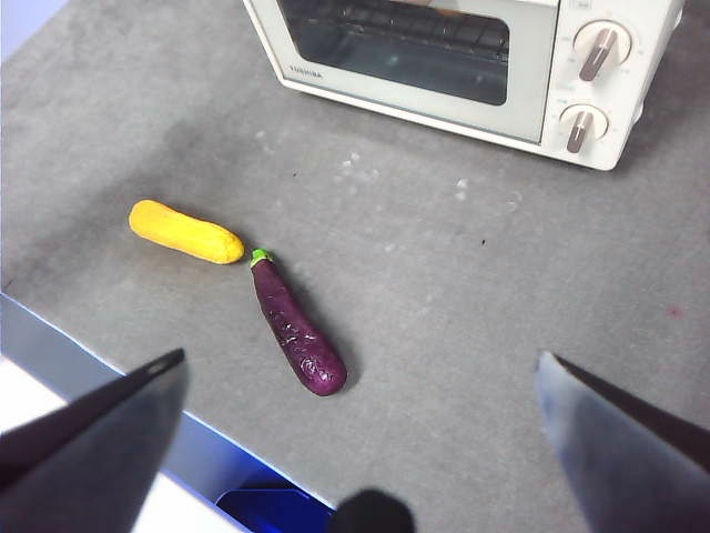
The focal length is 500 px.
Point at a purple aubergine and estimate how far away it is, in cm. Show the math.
Pixel: (318, 366)
Endpoints: (274, 335), (305, 314)
Size in pixels = sqrt((305 - 274)^2 + (335 - 314)^2) = 37 px
Physical size ≈ 3.1 cm
Depth = focal length * physical size / size in pixels = 500 * 3.1 / 37 = 41.9 cm
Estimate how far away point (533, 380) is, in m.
0.394
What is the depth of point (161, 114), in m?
0.627
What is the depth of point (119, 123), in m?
0.634
